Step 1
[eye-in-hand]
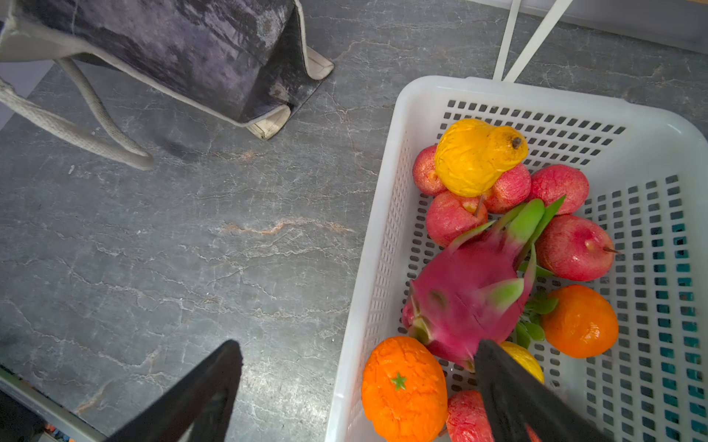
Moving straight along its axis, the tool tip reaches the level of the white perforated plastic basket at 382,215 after 127 millimetres.
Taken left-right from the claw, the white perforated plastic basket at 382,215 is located 24 millimetres to the right.
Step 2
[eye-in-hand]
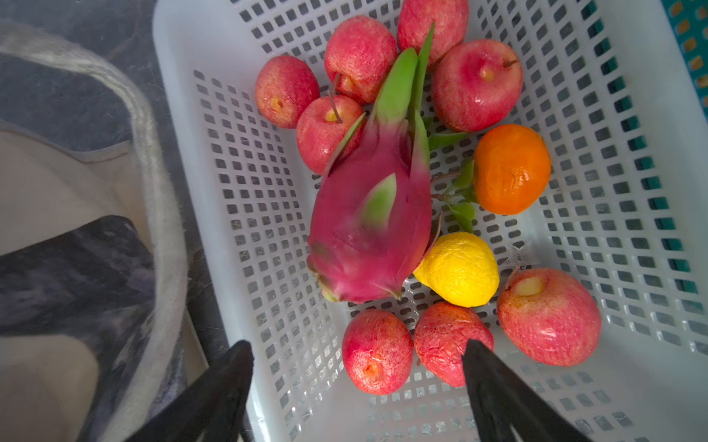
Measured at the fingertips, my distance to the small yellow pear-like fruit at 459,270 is 110 millimetres.
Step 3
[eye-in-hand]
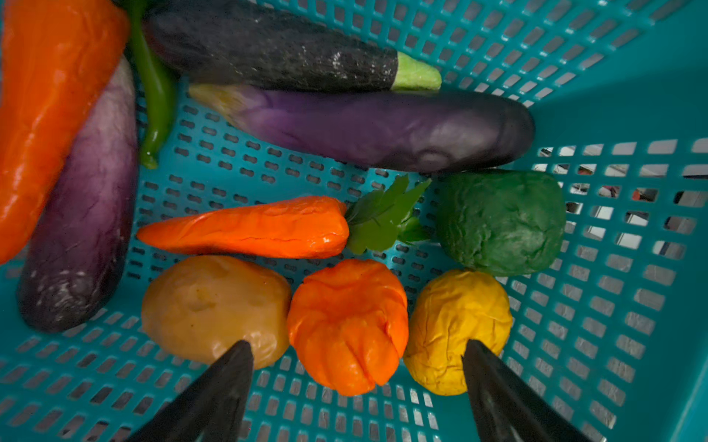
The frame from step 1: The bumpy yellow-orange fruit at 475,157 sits 207 millimetres from the camera.
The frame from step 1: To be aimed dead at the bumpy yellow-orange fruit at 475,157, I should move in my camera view up.
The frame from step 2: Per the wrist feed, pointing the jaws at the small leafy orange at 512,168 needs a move up.
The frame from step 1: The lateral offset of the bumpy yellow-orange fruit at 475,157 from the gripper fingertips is 101 millimetres to the right.
